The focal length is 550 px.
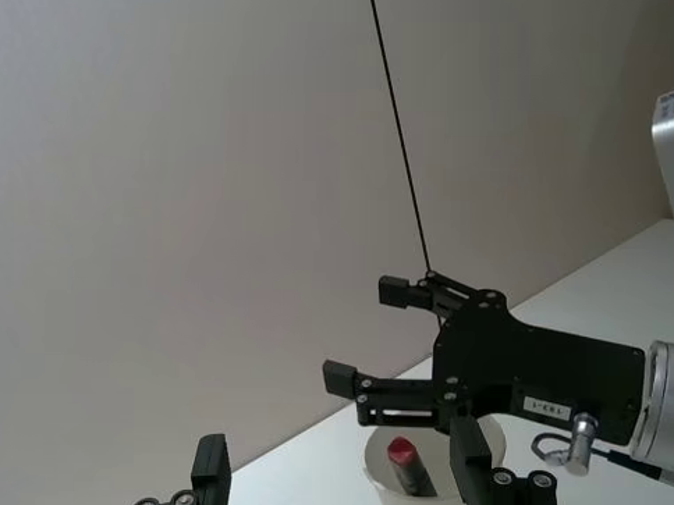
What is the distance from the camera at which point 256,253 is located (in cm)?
52.8

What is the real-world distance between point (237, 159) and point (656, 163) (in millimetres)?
654

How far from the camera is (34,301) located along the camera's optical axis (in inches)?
17.03

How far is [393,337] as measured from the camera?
0.63 m

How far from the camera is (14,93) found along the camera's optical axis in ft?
1.31

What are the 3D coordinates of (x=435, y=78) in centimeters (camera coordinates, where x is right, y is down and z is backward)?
(10.5, -18.7, -59.7)

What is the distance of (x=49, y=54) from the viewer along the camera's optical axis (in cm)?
40.7

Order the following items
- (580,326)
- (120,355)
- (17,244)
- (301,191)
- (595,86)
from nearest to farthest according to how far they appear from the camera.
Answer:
(17,244)
(120,355)
(301,191)
(580,326)
(595,86)

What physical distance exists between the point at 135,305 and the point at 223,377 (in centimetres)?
11.6

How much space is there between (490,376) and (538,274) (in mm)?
522

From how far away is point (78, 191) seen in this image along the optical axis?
1.429ft

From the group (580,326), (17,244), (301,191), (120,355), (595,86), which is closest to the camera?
(17,244)

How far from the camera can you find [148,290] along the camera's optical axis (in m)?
0.48

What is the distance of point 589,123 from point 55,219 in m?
0.65

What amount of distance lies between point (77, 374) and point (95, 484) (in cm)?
10.9

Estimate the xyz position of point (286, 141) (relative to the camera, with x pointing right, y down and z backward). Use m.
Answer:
(-0.049, -0.106, -0.522)

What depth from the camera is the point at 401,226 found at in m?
0.61

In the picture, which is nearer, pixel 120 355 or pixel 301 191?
pixel 120 355

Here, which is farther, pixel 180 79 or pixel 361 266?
pixel 361 266

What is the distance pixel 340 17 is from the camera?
52.6 centimetres

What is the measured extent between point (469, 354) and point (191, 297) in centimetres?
30.4

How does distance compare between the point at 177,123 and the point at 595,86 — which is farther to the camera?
the point at 595,86

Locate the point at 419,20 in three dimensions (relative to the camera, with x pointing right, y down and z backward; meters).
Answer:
(0.085, -0.241, -0.572)
